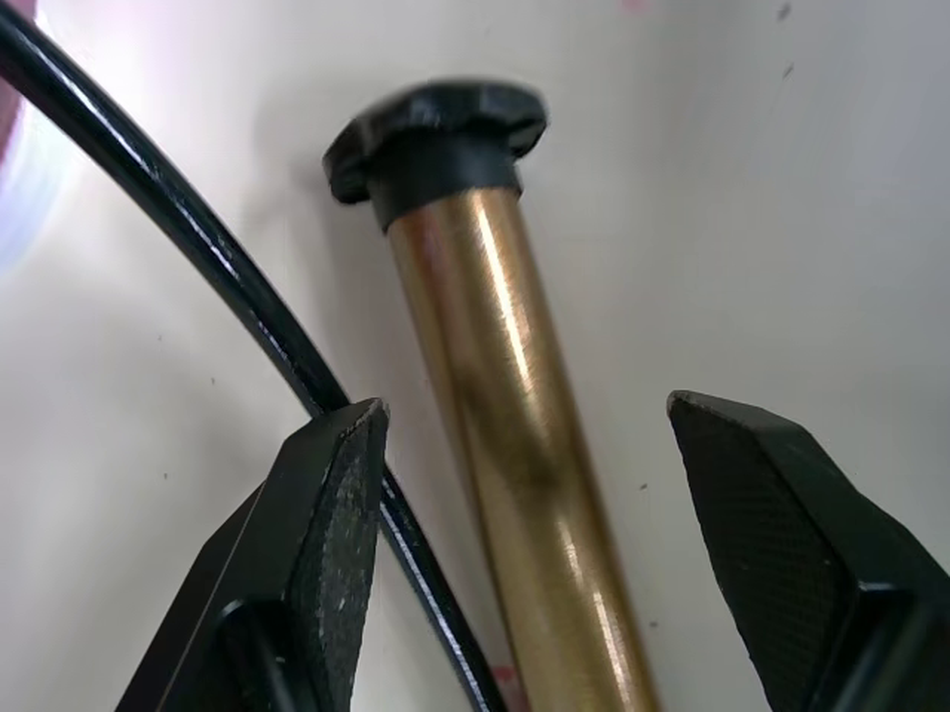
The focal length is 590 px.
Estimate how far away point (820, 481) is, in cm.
6.7
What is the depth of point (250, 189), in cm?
13.2
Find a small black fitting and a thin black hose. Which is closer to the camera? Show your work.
Small black fitting: pixel (440, 140), depth ≈ 11.1 cm
Thin black hose: pixel (37, 67), depth ≈ 7.1 cm
Depths: 7.1 < 11.1
Closer: thin black hose
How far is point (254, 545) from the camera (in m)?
0.061
